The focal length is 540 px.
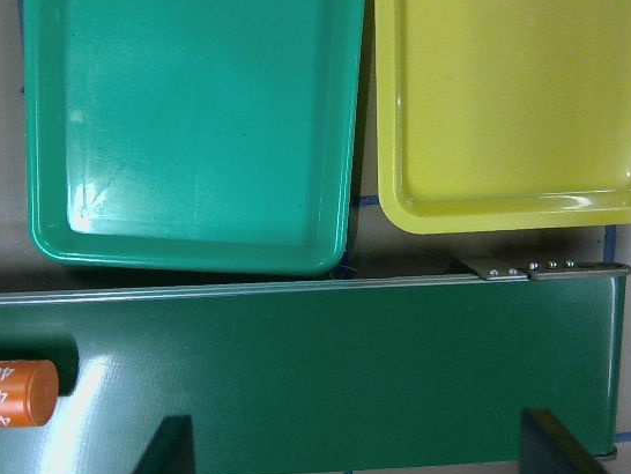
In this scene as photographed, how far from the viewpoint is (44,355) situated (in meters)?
0.398

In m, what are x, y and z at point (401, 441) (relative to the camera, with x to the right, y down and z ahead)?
(0.067, 0.159, 0.421)

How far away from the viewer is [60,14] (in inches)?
16.19

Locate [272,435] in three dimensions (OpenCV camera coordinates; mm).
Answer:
(-33, 152, 415)

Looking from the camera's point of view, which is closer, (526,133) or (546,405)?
(546,405)

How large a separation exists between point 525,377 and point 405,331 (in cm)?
10.2

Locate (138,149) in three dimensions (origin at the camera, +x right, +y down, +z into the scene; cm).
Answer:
(-14.4, -7.1, 43.6)

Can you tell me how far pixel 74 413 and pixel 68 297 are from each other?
0.090 metres

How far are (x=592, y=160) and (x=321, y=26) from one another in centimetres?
25.3

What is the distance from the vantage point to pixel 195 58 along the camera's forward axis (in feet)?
1.393

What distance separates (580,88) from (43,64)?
1.402ft

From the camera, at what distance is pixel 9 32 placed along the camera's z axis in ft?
1.363

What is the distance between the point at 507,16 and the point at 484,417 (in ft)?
1.045

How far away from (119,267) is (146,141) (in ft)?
0.357

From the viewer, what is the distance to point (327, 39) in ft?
1.396

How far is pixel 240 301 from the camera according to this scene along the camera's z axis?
0.396 m

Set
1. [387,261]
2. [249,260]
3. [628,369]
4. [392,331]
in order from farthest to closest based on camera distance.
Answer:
1. [628,369]
2. [387,261]
3. [249,260]
4. [392,331]

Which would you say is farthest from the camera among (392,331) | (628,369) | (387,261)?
(628,369)

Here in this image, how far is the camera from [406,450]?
1.385ft

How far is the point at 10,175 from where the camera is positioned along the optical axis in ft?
1.433

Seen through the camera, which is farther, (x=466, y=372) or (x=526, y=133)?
(x=526, y=133)

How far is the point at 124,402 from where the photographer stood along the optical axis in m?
0.407

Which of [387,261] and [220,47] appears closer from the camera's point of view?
[220,47]
